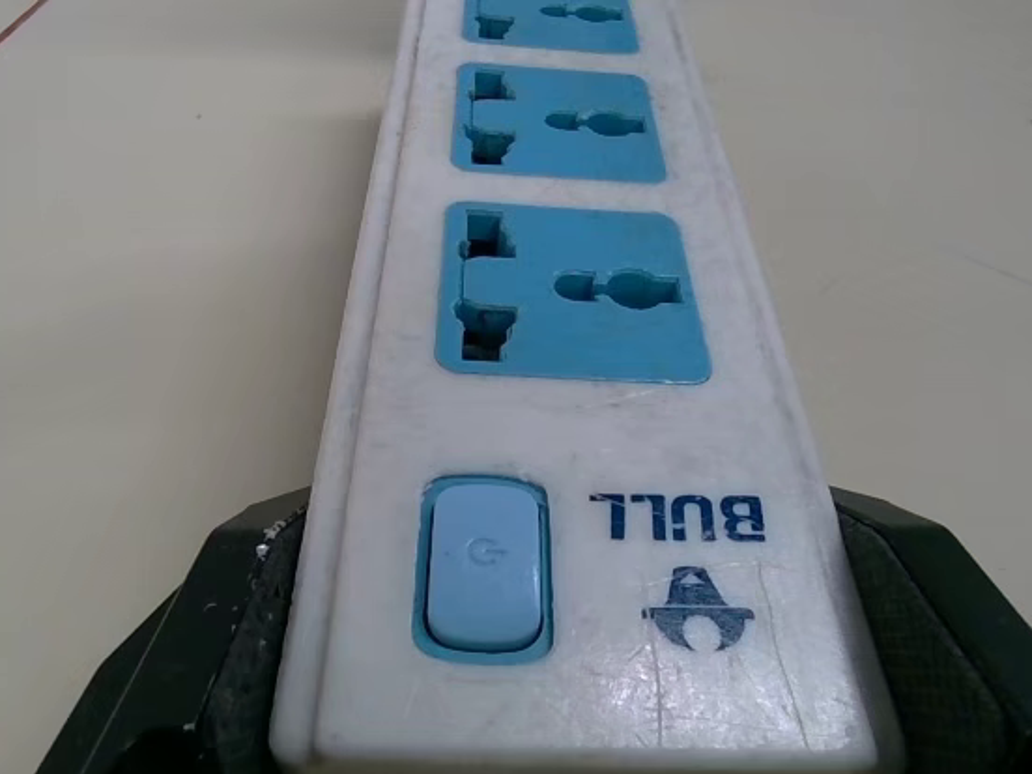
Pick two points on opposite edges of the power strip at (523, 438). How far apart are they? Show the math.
Physical size ≈ 5.9 cm
Opposite edges: (312, 501), (785, 362)
Size in the image = √((785 - 312)² + (501 - 362)²) = 493 px
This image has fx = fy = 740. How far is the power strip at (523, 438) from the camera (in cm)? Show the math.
Distance = focal length · physical size / size in the image = 740 · 5.9 / 493 = 8.9 cm
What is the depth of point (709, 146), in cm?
12.0
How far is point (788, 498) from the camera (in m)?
0.078
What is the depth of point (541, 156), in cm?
11.6
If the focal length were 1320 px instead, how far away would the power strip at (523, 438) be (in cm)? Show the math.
Distance = focal length · physical size / size in the image = 1320 · 5.9 / 493 = 15.8 cm
